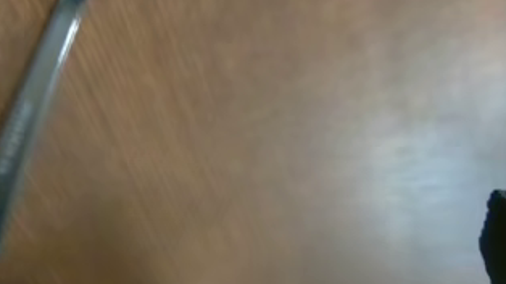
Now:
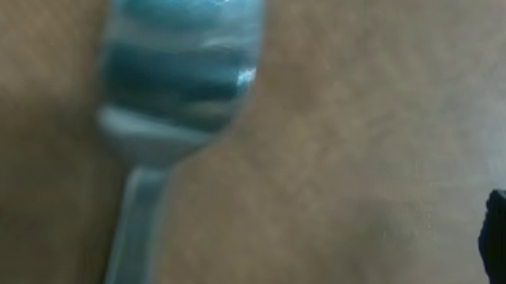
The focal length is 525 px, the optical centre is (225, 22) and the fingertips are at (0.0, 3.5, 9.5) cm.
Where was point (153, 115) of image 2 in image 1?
out of view
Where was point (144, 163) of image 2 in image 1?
out of view
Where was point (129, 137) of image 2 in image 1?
out of view
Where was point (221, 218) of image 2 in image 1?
[112, 40]
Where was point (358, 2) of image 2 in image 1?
out of view
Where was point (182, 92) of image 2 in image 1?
out of view
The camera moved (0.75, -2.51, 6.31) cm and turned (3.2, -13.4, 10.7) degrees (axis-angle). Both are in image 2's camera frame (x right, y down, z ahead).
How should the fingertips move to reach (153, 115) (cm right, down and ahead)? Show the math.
Same point in image 1: out of view, so can't triangulate
Estimated depth ≈ 10.2 cm
Right of the camera = (x - centre x) × depth / focal length = (153 - 225) × 10.2 / 525 = -1.4 cm
Down from the camera = (y - centre y) × depth / focal length = (115 - 22) × 10.2 / 525 = 1.8 cm
From the fingertips = (right, down, depth) - fingertips = (-1.4, 1.8, 10.2) - (0.0, 3.5, 9.5) = (-1.4, -1.7, 0.7) cm
Is that point where the fingertips would close? maybe
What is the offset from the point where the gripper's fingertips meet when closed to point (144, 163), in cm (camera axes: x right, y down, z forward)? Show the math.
Same point in image 1: out of view, so can't triangulate
Estimated depth ≈ 11.2 cm
Right of the camera = (x - centre x) × depth / focal length = (144 - 225) × 11.2 / 525 = -1.7 cm
Down from the camera = (y - centre y) × depth / focal length = (163 - 22) × 11.2 / 525 = 3.0 cm
From the fingertips = (right, down, depth) - fingertips = (-1.7, 3.0, 11.2) - (0.0, 3.5, 9.5) = (-1.7, -0.5, 1.7) cm
Is that point where the fingertips would close? no
